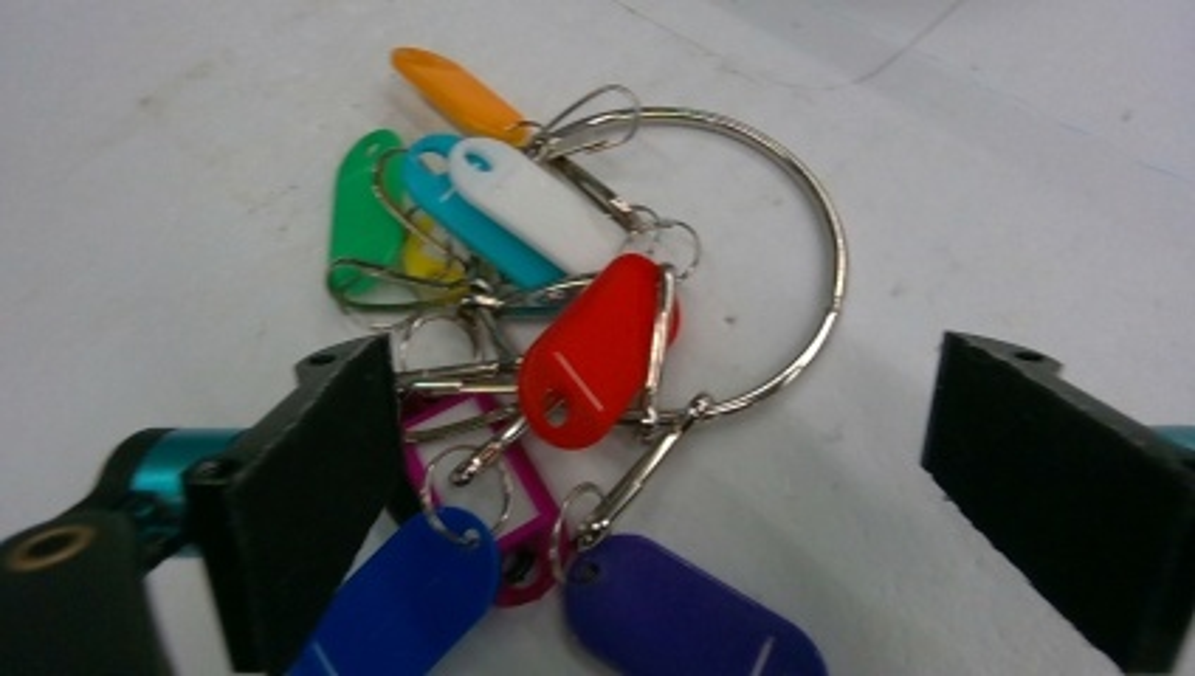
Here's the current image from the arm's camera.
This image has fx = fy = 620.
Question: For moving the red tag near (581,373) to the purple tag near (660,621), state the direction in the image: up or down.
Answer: down

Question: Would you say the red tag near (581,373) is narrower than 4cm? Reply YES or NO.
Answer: YES

